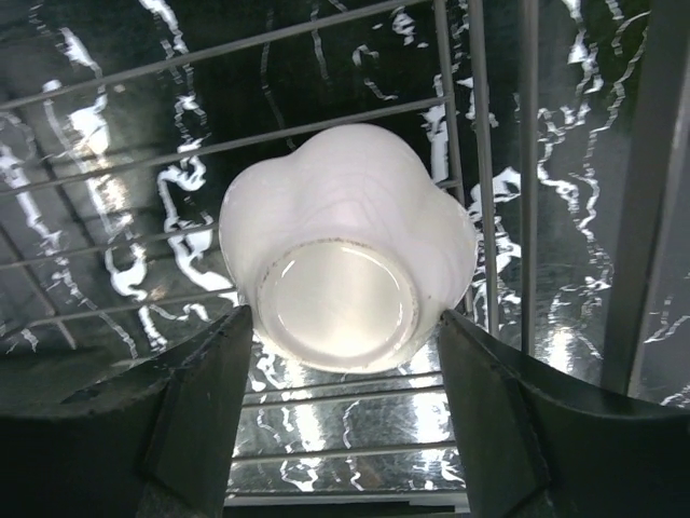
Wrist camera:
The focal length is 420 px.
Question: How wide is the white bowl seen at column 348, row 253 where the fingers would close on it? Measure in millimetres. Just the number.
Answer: 80

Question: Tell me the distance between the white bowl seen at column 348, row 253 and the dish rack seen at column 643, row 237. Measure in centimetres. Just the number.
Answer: 14

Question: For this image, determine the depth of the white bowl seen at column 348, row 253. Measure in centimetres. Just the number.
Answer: 12

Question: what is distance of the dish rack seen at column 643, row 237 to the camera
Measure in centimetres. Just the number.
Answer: 18

